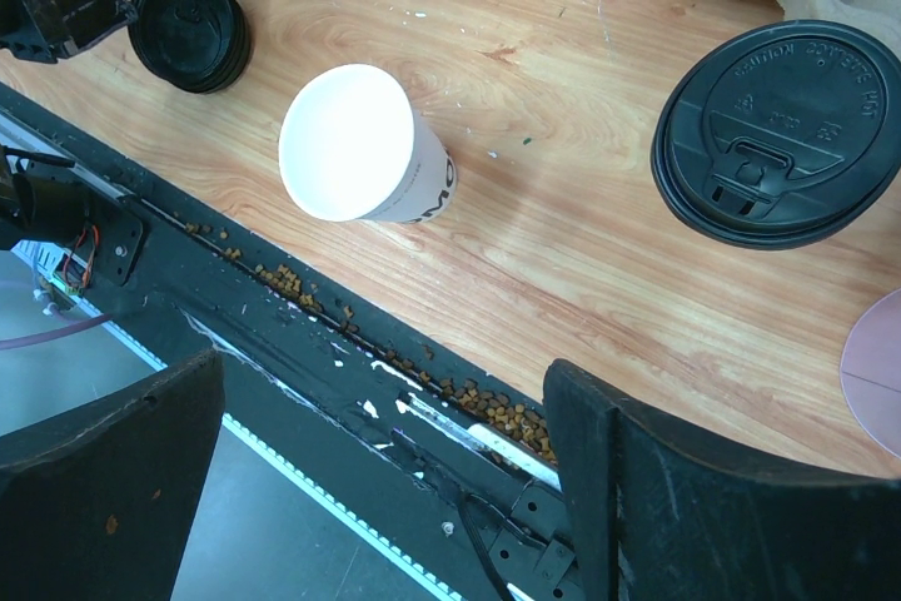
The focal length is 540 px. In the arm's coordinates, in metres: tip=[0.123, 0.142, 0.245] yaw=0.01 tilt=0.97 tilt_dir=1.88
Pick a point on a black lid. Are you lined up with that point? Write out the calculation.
Black lid: at (782, 138)
Spot straight below the gripper: (536, 331)
Offset right in the image ~ 0.120 m
Offset up in the image ~ 0.081 m
Image right, in the arm's axes = (cos(yaw), sin(yaw)) = (cos(0.01), sin(0.01)) = (1.000, 0.010)
Image up, in the arm's axes = (-sin(yaw), cos(yaw)) = (-0.010, 1.000)
Move = offset right * image right + offset up * image up = 0.120 * (1.000, 0.010) + 0.081 * (-0.010, 1.000) = (0.119, 0.082) m
Goal = tip + move = (0.123, 0.142) + (0.119, 0.082) = (0.242, 0.224) m
Length of the move = sqrt(0.119**2 + 0.082**2) = 0.145 m
Lined up (within 0.02 m)? 0.145 >= 0.02, so no
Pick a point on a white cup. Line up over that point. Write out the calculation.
White cup: at (367, 163)
Spot straight below the gripper: (536, 331)
Offset right in the image ~ -0.070 m
Offset up in the image ~ 0.096 m
Image right, in the arm's axes = (cos(yaw), sin(yaw)) = (cos(0.01), sin(0.01)) = (1.000, 0.010)
Image up, in the arm's axes = (-sin(yaw), cos(yaw)) = (-0.010, 1.000)
Move = offset right * image right + offset up * image up = -0.070 * (1.000, 0.010) + 0.096 * (-0.010, 1.000) = (-0.071, 0.095) m
Goal = tip + move = (0.123, 0.142) + (-0.071, 0.095) = (0.052, 0.237) m
Length of the move = sqrt((-0.071)**2 + 0.095**2) = 0.119 m
Lined up to begin with (within 0.02 m)? 0.119 >= 0.02, so no
